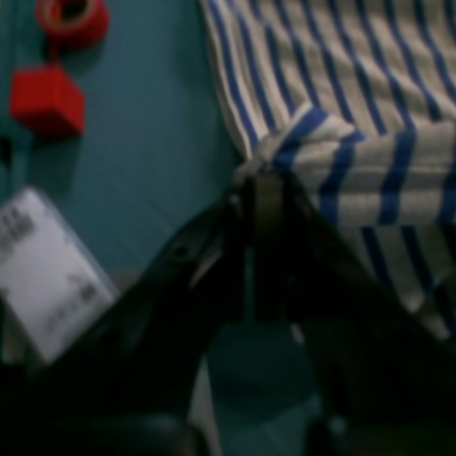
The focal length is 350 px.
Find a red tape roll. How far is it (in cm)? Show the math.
Position in the image: (72, 12)
Endpoints: (38, 20), (108, 20)
Size in pixels = 108 - 38 = 70 px
Real size ~ 4.8 cm
Depth = focal length * real size / size in pixels = 350 * 4.8 / 70 = 24.0 cm
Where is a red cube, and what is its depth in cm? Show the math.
Position in the image: (46, 96)
Endpoints: (47, 66), (47, 138)
Size in pixels = 138 - 66 = 72 px
Real size ~ 4.6 cm
Depth = focal length * real size / size in pixels = 350 * 4.6 / 72 = 22.4 cm
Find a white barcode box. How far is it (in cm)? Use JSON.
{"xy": [55, 287], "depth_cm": 19.2}
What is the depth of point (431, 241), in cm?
17.9
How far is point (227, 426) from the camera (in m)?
0.186
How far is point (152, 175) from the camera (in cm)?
22.9
